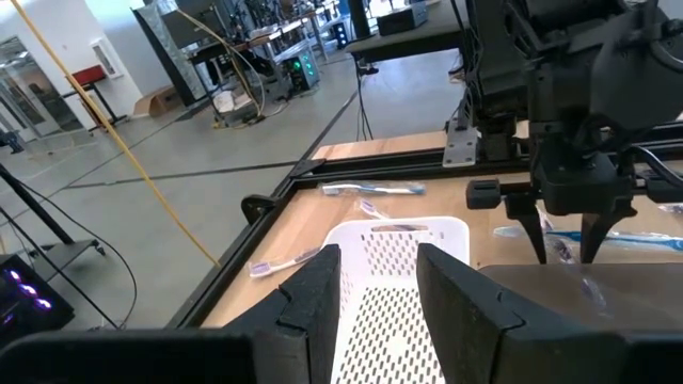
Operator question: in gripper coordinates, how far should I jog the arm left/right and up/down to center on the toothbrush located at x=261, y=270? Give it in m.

Go 0.125 m to the left and 0.206 m down.

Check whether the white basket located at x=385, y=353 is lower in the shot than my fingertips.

Yes.

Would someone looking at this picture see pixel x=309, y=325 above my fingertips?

No.

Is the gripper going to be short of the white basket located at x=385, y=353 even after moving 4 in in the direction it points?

yes

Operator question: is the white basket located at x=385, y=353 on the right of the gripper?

yes

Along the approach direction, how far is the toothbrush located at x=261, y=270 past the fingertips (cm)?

31.8 cm forward.

